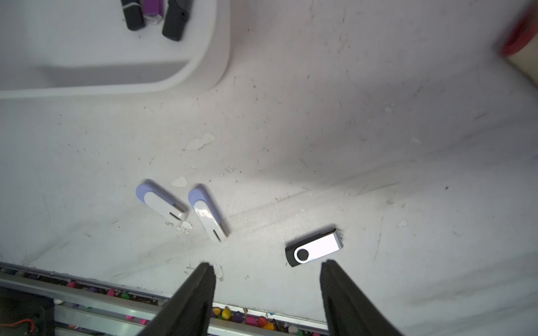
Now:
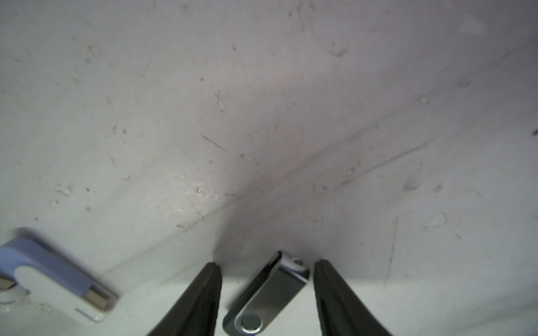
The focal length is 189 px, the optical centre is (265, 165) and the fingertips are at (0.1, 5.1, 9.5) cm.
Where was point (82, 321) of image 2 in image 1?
[213, 239]
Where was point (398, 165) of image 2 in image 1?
[384, 190]
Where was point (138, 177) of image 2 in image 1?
[265, 171]
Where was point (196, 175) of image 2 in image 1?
[291, 175]
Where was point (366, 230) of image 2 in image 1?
[367, 221]
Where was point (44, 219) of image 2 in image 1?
[213, 182]
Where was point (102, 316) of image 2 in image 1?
[224, 238]
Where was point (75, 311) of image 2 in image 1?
[212, 231]
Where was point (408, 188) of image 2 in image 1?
[389, 203]
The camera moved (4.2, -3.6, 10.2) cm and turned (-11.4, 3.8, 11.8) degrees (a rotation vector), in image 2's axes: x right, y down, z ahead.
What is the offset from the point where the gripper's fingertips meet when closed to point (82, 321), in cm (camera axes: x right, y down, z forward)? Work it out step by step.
Same point in image 1: (213, 239)
Lens distortion: small
With the camera's turn undone = (213, 239) rotated by (11.4, -3.8, -11.8) degrees = (215, 209)
Disparity in x = 215 - 82 = 133 px
Pixels from centre = 215 - 265 = -50 px
Depth = (focal length × move right - pixels from centre × move ahead) / disparity = (189 × 4.2 - (-50) × 10.2) / 133 = (793.8 - (-510)) / 133 = 1303.8 / 133 = 9.8 cm
Right of the camera ≈ -9.5 cm
Down from the camera ≈ 7.6 cm
From the fingertips = (right, down, depth) - fingertips = (-9.5, 7.6, 9.8) - (0.1, 5.1, 9.5) = (-9.6, 2.5, 0.3) cm
Is that point where the fingertips would close? no
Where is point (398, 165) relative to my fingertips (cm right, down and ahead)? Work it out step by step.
Same point in image 1: (384, 190)
Lens distortion: small, but non-square pixels can throw off triangulation
Estimated depth ≈ 8.0 cm
Right of the camera = (x - centre x) × depth / focal length = (398 - 265) × 8.0 / 189 = 5.6 cm
Down from the camera = (y - centre y) × depth / focal length = (165 - 165) × 8.0 / 189 = 0.0 cm
From the fingertips = (right, down, depth) - fingertips = (5.6, 0.0, 8.0) - (0.1, 5.1, 9.5) = (5.5, -5.1, -1.5) cm
Is that point where the fingertips would close? no
